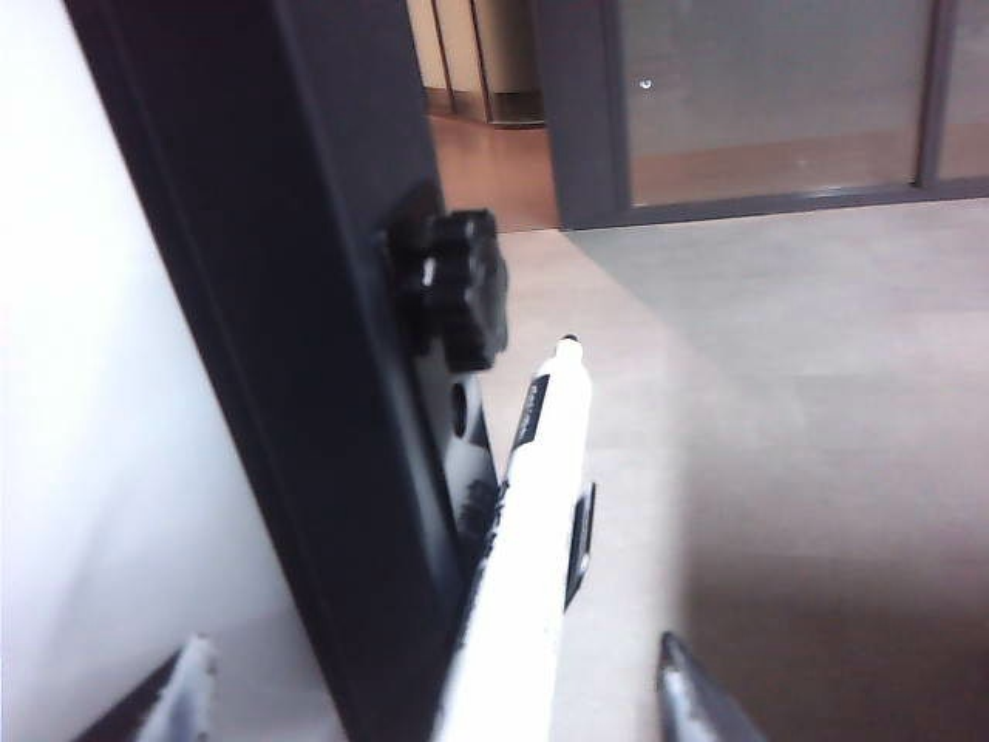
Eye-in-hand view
the marker located at 518,558 z distance from camera: 12.1 cm.
the marker located at 518,558 lateral offset from jaws: Right by 1.1 cm.
